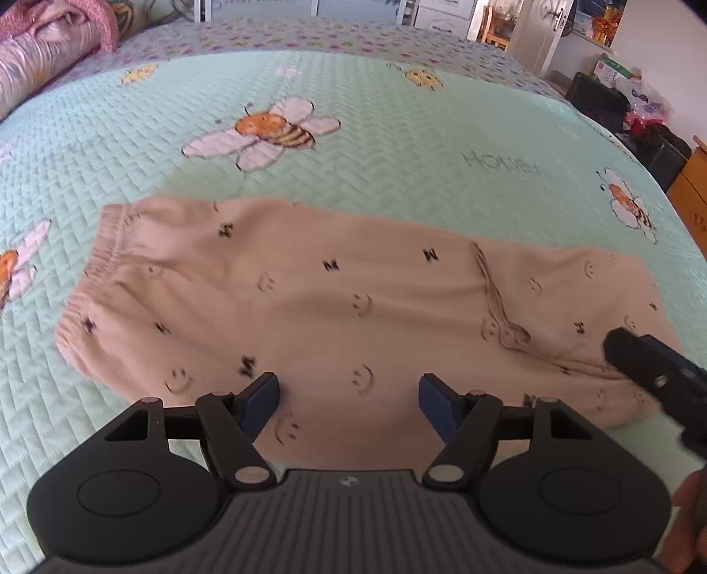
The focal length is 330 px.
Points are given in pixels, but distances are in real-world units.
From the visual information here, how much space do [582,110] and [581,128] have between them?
0.993 m

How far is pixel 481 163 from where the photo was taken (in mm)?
337

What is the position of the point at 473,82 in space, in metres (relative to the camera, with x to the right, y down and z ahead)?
(0.263, -0.452, 0.544)

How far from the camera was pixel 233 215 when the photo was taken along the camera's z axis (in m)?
0.205

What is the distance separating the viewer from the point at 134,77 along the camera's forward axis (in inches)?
16.90

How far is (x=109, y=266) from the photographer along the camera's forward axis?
173 mm

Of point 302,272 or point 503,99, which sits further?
point 503,99

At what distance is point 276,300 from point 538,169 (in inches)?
15.12

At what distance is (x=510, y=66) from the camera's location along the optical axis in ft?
2.607

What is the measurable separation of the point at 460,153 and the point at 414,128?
0.220 ft

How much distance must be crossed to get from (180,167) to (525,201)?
35.6 cm

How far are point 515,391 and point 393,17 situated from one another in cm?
225.6

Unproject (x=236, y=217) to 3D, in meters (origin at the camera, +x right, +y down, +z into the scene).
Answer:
(-0.074, -0.054, 0.204)

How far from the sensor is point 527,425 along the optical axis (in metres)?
0.085

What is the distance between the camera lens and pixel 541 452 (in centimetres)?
6.1

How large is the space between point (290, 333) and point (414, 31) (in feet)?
4.109

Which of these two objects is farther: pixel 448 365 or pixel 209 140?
pixel 209 140

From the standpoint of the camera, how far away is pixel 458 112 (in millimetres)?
419

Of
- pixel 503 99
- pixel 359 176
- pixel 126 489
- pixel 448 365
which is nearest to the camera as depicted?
pixel 126 489

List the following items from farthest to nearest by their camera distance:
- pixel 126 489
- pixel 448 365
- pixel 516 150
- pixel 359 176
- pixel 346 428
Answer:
1. pixel 516 150
2. pixel 359 176
3. pixel 448 365
4. pixel 346 428
5. pixel 126 489

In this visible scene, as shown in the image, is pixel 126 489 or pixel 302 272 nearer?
pixel 126 489

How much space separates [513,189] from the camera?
318 millimetres

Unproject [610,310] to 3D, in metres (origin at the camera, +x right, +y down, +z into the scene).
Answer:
(0.211, 0.010, 0.202)
